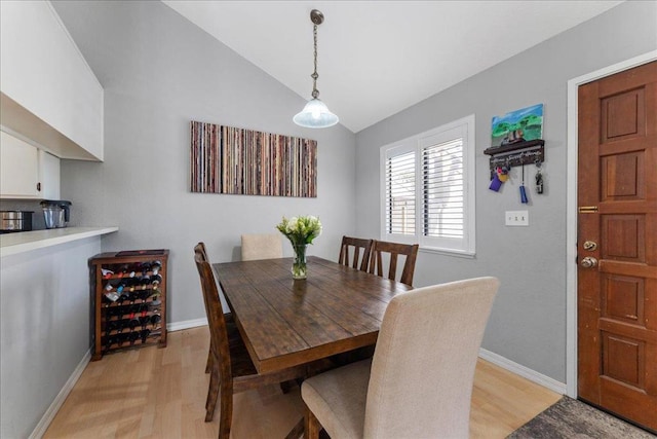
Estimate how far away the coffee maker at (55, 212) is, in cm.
212.1
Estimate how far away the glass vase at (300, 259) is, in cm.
178.3
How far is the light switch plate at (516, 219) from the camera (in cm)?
199.8
